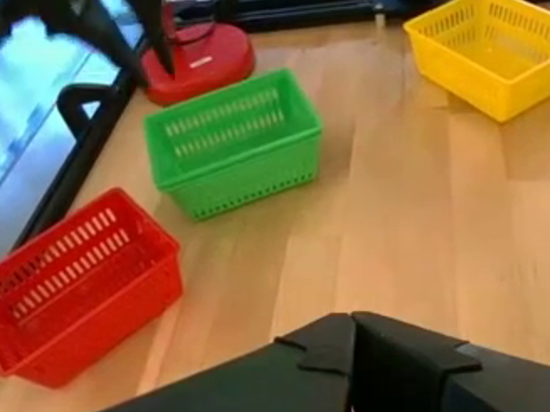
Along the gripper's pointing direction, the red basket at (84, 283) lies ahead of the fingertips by 35.2 centimetres.
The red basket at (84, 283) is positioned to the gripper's left.
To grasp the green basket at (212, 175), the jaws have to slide left.
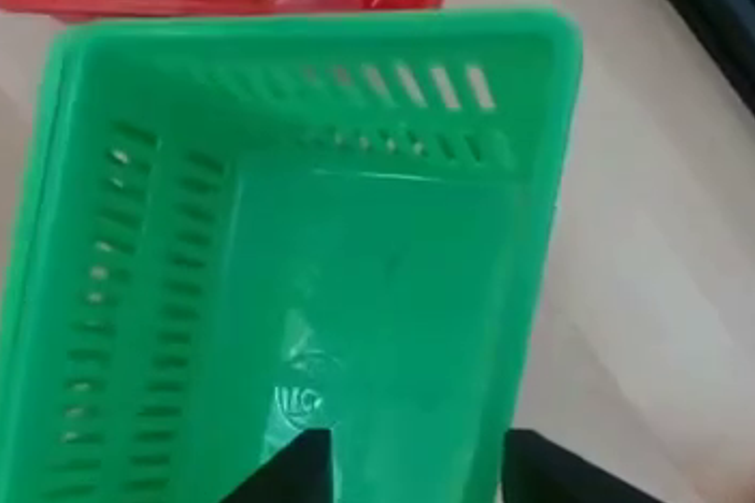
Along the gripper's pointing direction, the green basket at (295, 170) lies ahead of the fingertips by 10.5 centimetres.
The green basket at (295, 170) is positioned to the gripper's left.
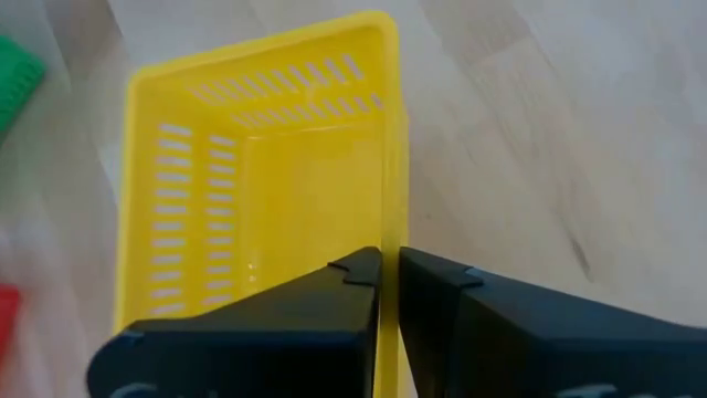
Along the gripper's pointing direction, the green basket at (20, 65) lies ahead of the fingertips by 16.6 centimetres.
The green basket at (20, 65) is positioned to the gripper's left.
